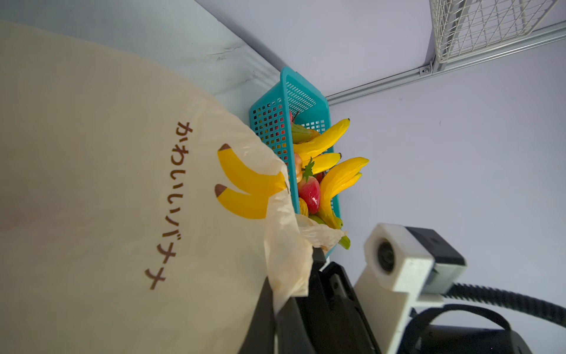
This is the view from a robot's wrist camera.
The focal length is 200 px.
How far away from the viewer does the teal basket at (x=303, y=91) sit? That's 43.4 cm.
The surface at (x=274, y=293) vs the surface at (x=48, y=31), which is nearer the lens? The surface at (x=274, y=293).
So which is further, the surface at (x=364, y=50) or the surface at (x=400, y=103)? It would be the surface at (x=400, y=103).
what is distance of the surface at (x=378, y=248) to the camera That's 13.7 cm.
